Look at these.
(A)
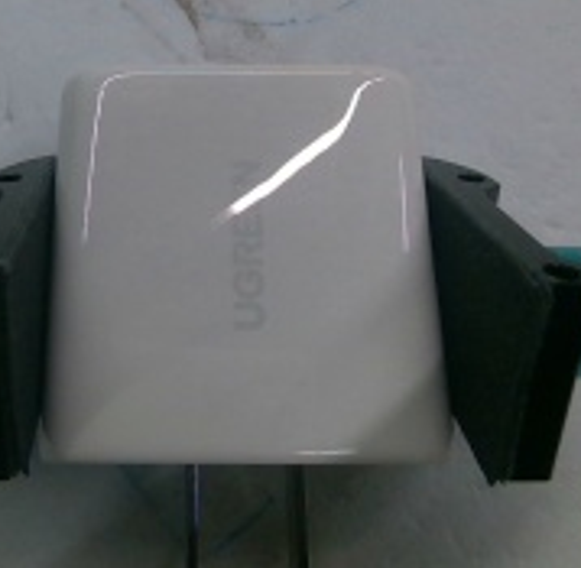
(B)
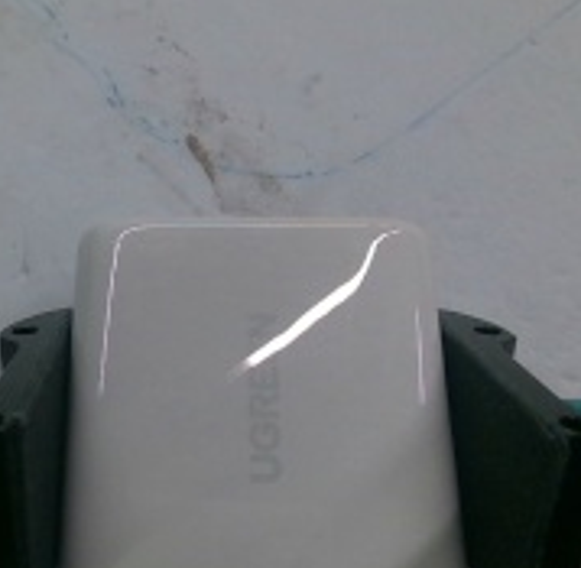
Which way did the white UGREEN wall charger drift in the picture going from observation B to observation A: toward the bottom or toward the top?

Toward the top

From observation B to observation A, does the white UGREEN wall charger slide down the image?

No

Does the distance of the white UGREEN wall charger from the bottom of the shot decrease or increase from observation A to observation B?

Decrease

